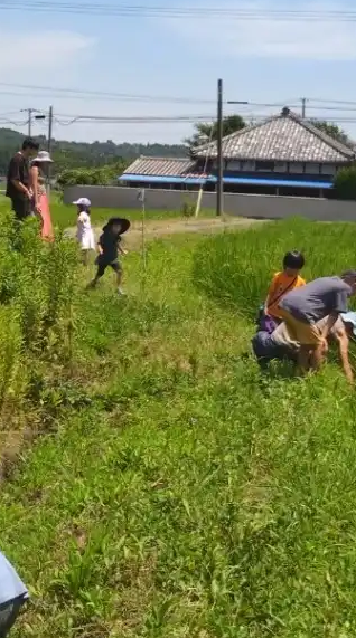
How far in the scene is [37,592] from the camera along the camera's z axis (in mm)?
4307

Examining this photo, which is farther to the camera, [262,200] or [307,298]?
[262,200]

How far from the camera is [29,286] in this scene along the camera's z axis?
26.5 feet

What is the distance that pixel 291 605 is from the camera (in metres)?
4.07

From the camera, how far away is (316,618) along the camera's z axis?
397 centimetres

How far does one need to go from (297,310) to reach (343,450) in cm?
219

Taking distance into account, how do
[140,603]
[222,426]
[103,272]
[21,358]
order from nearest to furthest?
[140,603] → [222,426] → [21,358] → [103,272]

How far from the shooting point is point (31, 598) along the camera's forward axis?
429 centimetres

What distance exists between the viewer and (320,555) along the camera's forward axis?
4427 mm

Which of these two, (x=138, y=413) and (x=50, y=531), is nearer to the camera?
(x=50, y=531)

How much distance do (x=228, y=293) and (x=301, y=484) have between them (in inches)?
300

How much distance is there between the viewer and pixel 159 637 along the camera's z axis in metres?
3.89

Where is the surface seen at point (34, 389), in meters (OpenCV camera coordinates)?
(-1.11, 0.54, 7.58)

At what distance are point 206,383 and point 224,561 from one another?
3.26m

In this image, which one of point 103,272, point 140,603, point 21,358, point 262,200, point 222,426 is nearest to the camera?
point 140,603

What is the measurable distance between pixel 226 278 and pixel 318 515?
8.53 meters

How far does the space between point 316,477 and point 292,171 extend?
51341 millimetres

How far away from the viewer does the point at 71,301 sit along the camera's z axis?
8549mm

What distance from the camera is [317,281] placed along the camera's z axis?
803 centimetres

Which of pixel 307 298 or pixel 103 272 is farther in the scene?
pixel 103 272

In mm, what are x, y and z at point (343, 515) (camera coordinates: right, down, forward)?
(783, 933, 4885)

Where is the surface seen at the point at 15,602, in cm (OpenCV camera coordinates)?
(-60, 104, 368)

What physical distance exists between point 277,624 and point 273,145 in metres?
54.2
